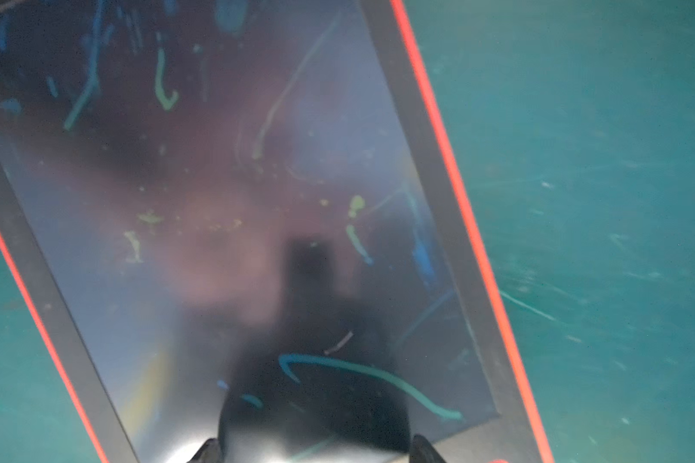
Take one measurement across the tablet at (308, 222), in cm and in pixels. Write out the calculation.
True span ~ 15.1 cm
Edge pixels: (32, 314), (458, 173)
Apparent span = sqrt((458 - 32)**2 + (314 - 173)**2) = 449 px
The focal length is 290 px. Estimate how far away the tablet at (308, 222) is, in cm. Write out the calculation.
Depth = focal length * true span / apparent span = 290 * 15.1 / 449 = 9.8 cm
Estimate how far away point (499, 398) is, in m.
0.102
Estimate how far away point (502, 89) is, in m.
0.094
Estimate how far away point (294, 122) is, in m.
0.093
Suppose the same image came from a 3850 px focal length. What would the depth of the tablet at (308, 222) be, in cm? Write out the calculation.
Depth = focal length * true span / apparent span = 3850 * 15.1 / 449 = 129.5 cm
